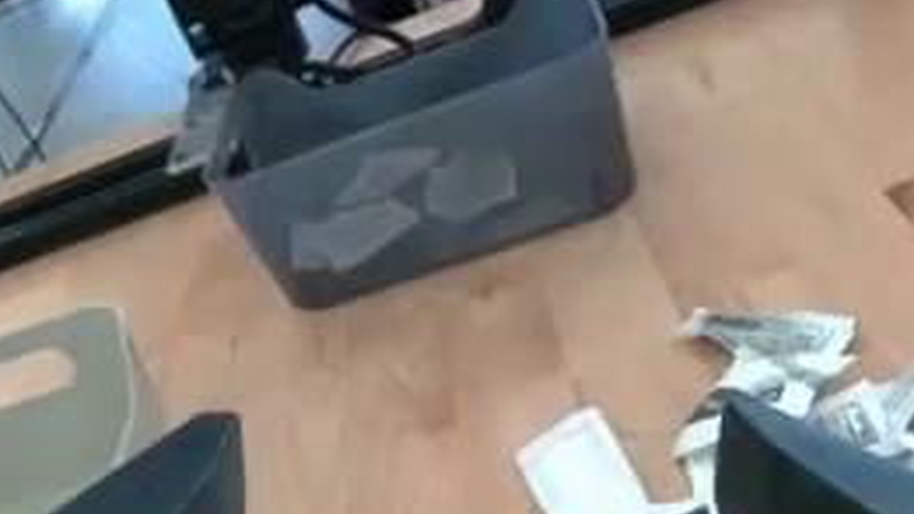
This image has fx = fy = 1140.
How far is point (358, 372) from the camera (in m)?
0.488
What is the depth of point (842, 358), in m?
0.373
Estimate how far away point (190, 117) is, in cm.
77.5
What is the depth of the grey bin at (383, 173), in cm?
51.1
